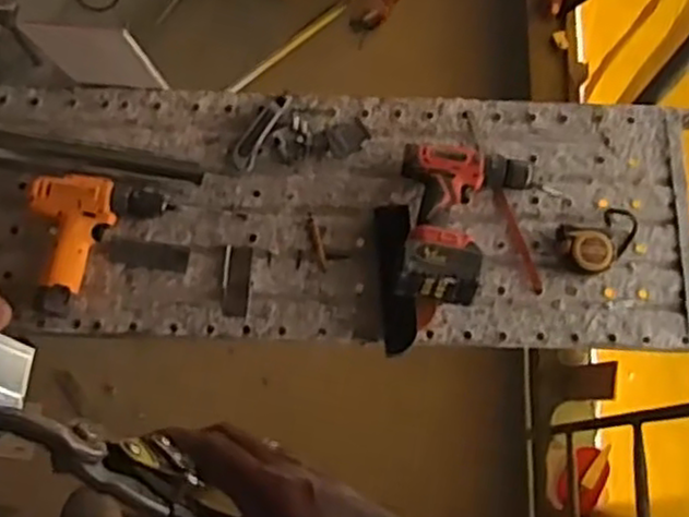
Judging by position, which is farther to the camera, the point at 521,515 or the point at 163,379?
the point at 163,379

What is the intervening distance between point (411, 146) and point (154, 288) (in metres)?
0.426

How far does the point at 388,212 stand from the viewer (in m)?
1.117

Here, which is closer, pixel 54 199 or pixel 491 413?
pixel 54 199

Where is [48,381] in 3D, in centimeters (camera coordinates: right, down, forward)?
(-104.6, 43.4, 272.4)

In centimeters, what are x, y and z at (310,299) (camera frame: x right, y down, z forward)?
(-4.9, 5.9, 110.4)

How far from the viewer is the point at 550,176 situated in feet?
3.831

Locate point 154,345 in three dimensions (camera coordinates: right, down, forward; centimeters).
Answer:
(-69.5, 31.7, 281.3)

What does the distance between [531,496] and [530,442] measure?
0.159 metres

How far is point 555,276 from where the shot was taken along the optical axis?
111.7cm

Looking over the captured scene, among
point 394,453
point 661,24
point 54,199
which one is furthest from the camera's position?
point 394,453

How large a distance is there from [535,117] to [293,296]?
47.5cm

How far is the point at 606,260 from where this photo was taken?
1.104 metres

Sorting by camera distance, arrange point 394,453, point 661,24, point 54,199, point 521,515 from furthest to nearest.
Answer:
1. point 394,453
2. point 521,515
3. point 661,24
4. point 54,199

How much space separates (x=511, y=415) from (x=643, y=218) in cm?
130.6

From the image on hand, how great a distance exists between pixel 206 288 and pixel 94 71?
388mm

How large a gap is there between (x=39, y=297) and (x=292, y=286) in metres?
0.351

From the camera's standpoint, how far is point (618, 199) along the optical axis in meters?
1.154

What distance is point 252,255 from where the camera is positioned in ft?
3.674

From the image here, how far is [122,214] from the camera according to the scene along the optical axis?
111.2 centimetres

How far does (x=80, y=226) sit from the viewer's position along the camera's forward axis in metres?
1.090

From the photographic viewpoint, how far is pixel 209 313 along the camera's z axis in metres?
1.101

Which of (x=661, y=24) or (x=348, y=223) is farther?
(x=661, y=24)
